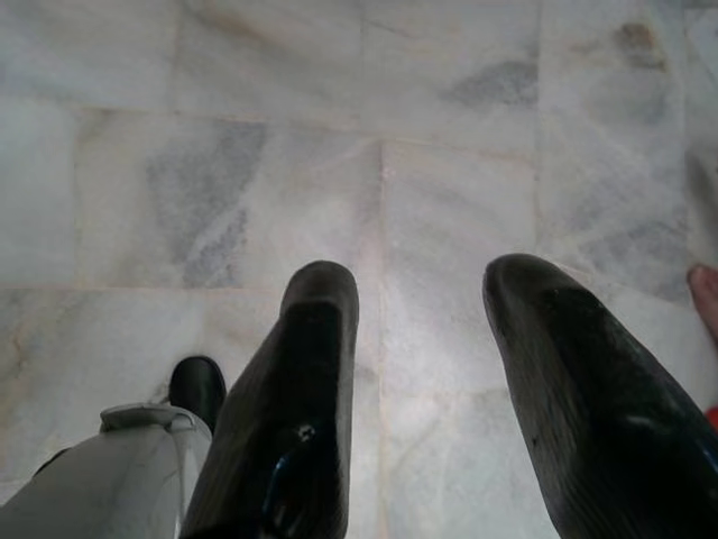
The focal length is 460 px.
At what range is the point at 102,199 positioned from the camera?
609mm

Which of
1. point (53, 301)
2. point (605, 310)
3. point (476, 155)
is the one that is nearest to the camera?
point (605, 310)

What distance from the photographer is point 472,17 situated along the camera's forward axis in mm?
787

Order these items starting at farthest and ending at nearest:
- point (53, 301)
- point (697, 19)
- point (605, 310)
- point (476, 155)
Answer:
1. point (697, 19)
2. point (476, 155)
3. point (53, 301)
4. point (605, 310)

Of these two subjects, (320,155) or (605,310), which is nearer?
(605,310)

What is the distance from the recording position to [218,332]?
621 millimetres

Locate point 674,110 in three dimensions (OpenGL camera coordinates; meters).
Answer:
(0.623, 0.305, -0.866)

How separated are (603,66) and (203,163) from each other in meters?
0.758

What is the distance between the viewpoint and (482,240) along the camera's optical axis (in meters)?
0.721

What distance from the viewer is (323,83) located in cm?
69.4

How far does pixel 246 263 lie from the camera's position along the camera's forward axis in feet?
2.098

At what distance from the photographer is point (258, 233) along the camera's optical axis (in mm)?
648

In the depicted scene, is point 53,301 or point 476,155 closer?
point 53,301

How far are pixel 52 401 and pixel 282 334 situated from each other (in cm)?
65.1

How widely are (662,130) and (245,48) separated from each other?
78.9 centimetres

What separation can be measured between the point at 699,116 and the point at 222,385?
40.04 inches

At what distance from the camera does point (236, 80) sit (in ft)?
2.183

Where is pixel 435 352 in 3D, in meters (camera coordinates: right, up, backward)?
(0.118, -0.133, -0.683)

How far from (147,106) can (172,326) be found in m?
0.317

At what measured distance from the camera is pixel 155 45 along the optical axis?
2.121ft

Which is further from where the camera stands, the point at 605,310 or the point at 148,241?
the point at 148,241

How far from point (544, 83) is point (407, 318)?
506 mm

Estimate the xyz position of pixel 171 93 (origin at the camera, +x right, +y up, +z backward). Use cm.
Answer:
(-27.4, 25.0, -64.4)
